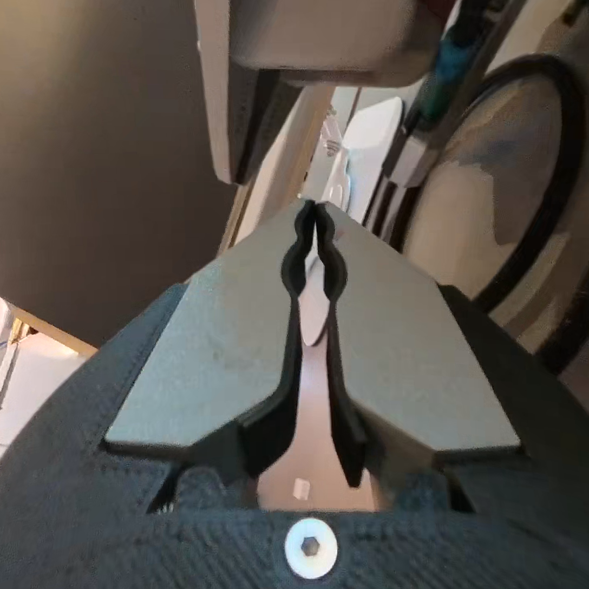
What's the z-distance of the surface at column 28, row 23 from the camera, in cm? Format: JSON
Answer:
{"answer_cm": 37.4}
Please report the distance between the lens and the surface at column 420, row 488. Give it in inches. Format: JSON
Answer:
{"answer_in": 2.4}
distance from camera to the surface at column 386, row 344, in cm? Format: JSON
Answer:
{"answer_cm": 8.2}
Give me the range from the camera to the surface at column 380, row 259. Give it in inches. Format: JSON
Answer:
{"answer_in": 4.0}
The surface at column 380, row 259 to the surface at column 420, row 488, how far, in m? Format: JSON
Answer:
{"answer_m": 0.053}
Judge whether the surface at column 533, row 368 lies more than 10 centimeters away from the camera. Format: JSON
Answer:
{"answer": false}
